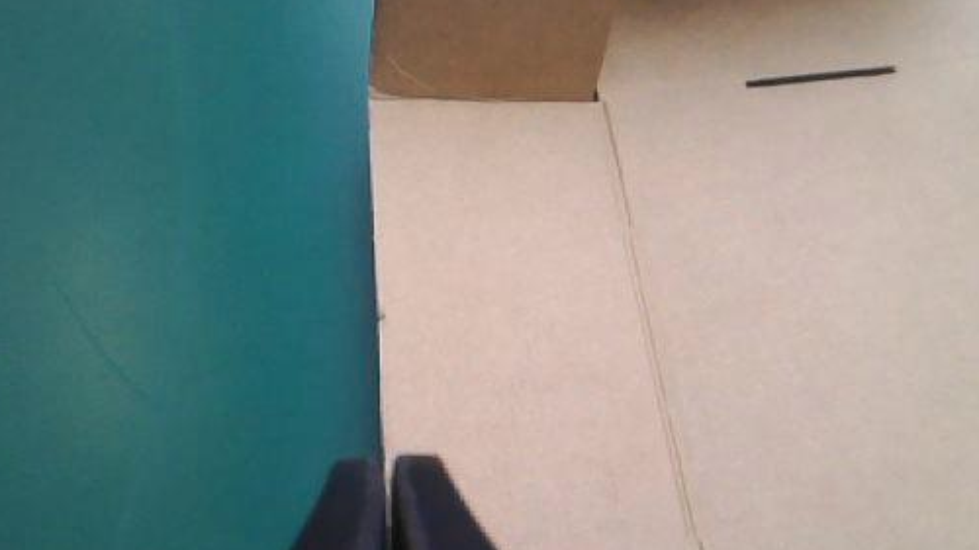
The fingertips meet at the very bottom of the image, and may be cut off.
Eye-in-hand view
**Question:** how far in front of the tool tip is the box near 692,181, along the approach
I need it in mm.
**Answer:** 271

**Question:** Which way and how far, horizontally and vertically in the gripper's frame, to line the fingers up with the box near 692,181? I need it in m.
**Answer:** 0.125 to the right, 0.029 down

